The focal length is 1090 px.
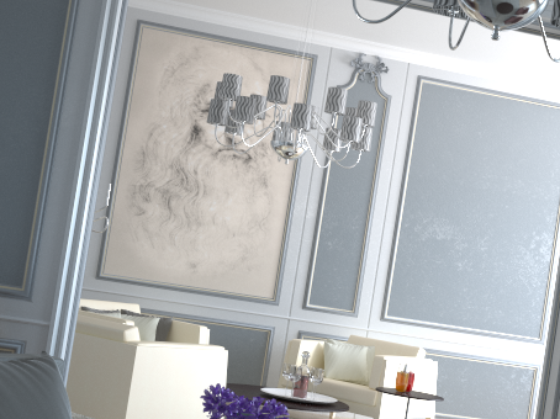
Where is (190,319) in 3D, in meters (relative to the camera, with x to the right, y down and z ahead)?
(-0.63, 0.79, 7.84)

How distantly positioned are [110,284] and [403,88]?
8.38ft

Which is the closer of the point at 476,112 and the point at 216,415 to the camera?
the point at 216,415

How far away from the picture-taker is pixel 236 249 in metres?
7.90

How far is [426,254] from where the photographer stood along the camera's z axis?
26.5 ft

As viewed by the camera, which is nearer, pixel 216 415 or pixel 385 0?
pixel 216 415

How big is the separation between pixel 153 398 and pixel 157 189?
279cm

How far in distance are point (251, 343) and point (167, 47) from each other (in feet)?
7.16

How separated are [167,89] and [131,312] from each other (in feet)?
5.36

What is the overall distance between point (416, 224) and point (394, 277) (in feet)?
1.41

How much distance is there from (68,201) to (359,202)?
4077 millimetres

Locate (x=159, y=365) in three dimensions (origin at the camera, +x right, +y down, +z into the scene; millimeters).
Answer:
(-574, 751, 5308)

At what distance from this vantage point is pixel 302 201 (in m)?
7.98

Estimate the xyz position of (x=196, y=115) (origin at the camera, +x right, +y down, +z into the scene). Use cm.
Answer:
(-58, -67, 791)

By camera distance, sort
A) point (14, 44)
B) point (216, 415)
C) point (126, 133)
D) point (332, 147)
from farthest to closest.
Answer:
point (126, 133), point (332, 147), point (14, 44), point (216, 415)

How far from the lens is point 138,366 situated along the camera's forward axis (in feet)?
17.1

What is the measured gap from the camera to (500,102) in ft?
26.9

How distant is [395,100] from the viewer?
26.5 ft

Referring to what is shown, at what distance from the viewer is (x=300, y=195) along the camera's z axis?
314 inches

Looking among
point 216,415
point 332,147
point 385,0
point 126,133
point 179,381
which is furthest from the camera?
point 126,133

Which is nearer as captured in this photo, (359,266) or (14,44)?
(14,44)

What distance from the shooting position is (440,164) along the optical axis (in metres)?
8.12

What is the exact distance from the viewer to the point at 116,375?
5.23 metres
